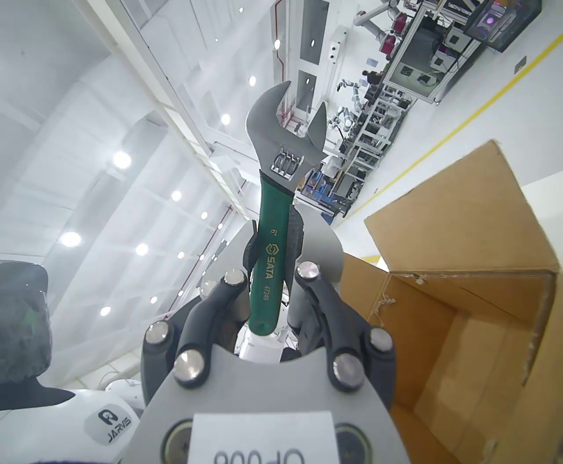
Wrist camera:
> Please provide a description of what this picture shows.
The picture shows a gripper holding an adjustable wrench next to an open cardboard box, in a large, brightly lit indoor space with equipment in the background.
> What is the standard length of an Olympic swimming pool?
50 metres
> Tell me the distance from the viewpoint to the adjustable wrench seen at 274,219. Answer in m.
It's roughly 0.12 m from the lens.
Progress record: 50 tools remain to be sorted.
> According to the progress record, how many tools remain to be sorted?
There are 50 tools remaining to be sorted.
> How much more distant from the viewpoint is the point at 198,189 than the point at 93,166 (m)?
2.98 m, approximately.
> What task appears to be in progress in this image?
A robotic gripper appears to be handling a hand tool beside an open box.
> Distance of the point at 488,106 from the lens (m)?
1.53 m from the camera.
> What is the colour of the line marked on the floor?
The line marked on the floor is yellow.
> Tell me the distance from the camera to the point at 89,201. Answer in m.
Approximately 3.24 m.
